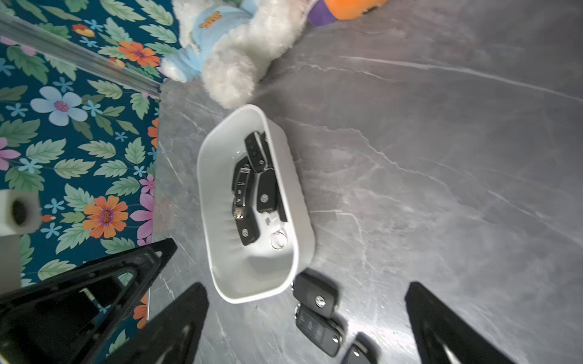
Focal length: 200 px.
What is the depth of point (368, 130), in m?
0.264
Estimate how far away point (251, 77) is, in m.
0.262
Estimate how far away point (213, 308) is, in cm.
38.0
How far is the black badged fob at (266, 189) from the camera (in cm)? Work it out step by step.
Physical size ≈ 6.1 cm
Opposite edges: (266, 212), (267, 170)
Apparent size = √((267 − 266)² + (212 − 170)²) = 42 px
Depth = focal length × physical size ÷ apparent size = 200 × 6.1 ÷ 42 = 29.0 cm
